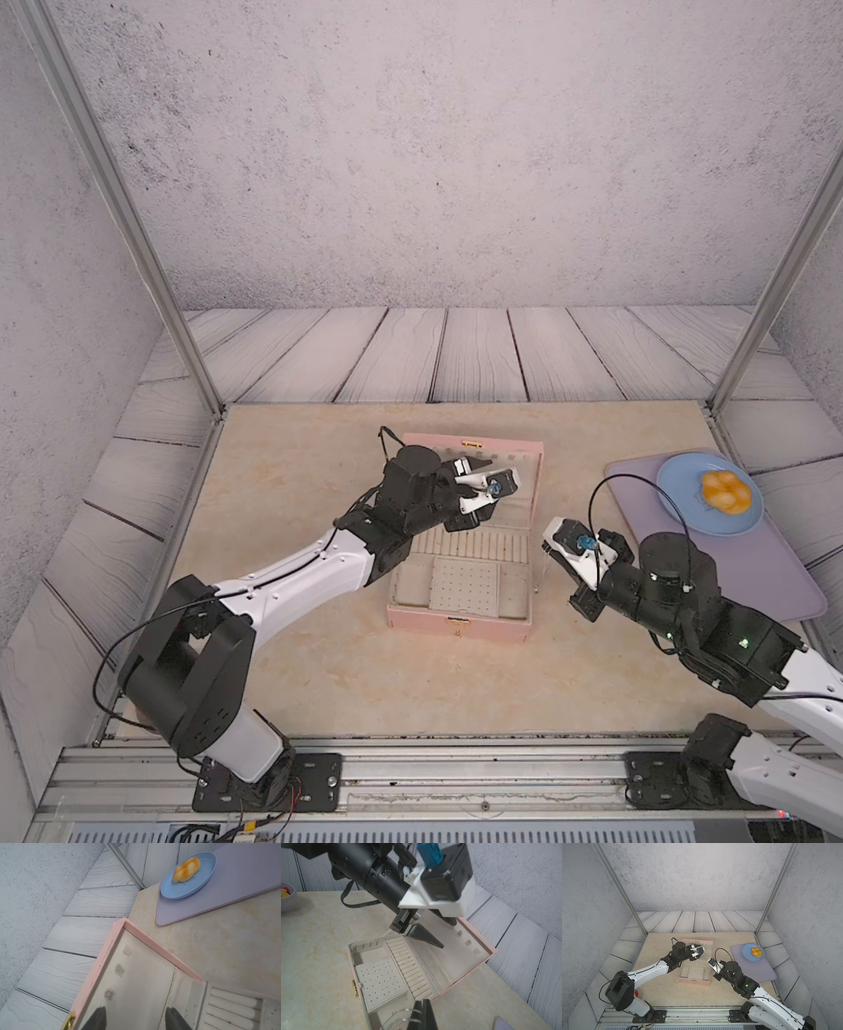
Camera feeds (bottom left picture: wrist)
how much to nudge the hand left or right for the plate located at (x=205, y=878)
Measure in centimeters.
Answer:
right 23.5
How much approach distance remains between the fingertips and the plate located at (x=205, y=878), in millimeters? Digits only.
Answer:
368
